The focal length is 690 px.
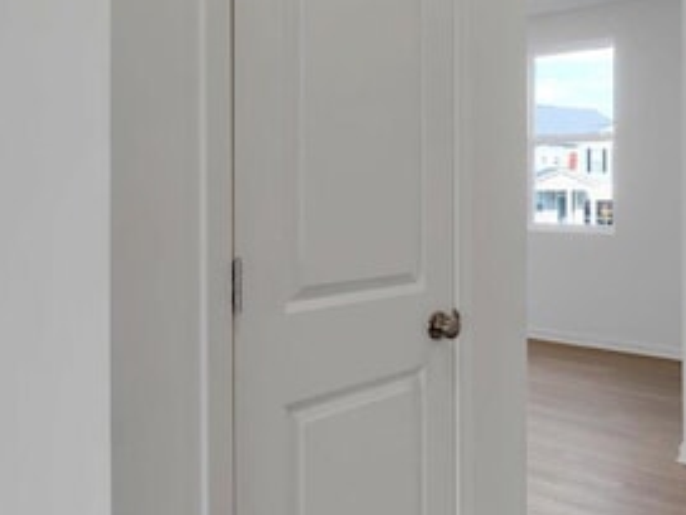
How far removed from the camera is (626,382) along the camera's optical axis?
4.48 m

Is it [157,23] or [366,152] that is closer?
[157,23]

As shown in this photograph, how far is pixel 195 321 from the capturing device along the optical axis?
1.24 metres

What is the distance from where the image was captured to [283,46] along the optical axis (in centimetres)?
133

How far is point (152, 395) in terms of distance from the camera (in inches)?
47.1

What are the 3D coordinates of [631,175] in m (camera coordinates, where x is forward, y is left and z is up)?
(5.16, -2.31, 0.65)

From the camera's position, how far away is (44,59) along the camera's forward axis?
44.1 inches

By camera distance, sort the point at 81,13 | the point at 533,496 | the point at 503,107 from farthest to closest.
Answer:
the point at 533,496 → the point at 503,107 → the point at 81,13

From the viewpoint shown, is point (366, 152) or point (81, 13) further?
point (366, 152)

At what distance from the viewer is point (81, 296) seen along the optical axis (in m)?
1.14

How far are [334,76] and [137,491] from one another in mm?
813

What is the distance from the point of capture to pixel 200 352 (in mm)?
1255

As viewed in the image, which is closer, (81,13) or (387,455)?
(81,13)

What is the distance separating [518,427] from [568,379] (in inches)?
115

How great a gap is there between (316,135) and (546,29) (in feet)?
16.1

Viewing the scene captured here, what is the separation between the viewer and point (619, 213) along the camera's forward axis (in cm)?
527

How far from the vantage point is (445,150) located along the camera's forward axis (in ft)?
5.43

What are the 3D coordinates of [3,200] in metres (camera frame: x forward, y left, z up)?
(1.12, 0.48, 0.09)

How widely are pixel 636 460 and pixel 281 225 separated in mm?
2543

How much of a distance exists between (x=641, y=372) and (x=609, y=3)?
2905 mm

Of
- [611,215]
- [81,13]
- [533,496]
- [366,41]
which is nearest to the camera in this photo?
[81,13]

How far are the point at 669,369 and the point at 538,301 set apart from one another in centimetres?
139

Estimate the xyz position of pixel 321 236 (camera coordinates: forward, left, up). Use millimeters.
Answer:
(1438, 31, 48)
